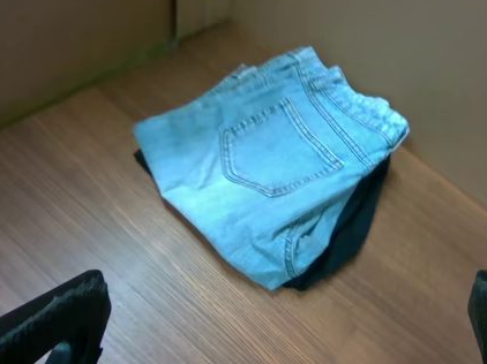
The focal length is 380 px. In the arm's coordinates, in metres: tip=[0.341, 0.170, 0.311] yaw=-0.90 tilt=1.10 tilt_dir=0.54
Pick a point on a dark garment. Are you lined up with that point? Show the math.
Dark garment: at (352, 227)
Going straight down, the gripper lands: below the picture
Error right in the picture ≈ 0.154 m
Error up in the picture ≈ 0.176 m
Picture right, in the arm's axes = (cos(yaw), sin(yaw)) = (cos(-0.90), sin(-0.90)) = (0.622, -0.783)
Picture up, in the arm's axes = (-sin(yaw), cos(yaw)) = (0.783, 0.622)
Move = error right × picture right + error up × picture up = 0.154 × (0.622, -0.783) + 0.176 × (0.783, 0.622) = (0.234, -0.011) m
Goal = tip + move = (0.341, 0.170) + (0.234, -0.011) = (0.575, 0.159) m
Length of the move = √(0.234² + (-0.011)²) = 0.234 m
Lined up (within 0.02 m)? 0.234 ≥ 0.02, so no
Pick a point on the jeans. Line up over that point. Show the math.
Jeans: at (262, 152)
Going straight down, the gripper lands: below the picture
Error right in the picture ≈ 0.033 m
Error up in the picture ≈ 0.262 m
Picture right, in the arm's axes = (cos(yaw), sin(yaw)) = (cos(-0.90), sin(-0.90)) = (0.622, -0.783)
Picture up, in the arm's axes = (-sin(yaw), cos(yaw)) = (0.783, 0.622)
Move = error right × picture right + error up × picture up = 0.033 × (0.622, -0.783) + 0.262 × (0.783, 0.622) = (0.226, 0.137) m
Goal = tip + move = (0.341, 0.170) + (0.226, 0.137) = (0.567, 0.307) m
Length of the move = √(0.226² + 0.137²) = 0.264 m
Lined up already (within 0.02 m)? 0.264 ≥ 0.02, so no
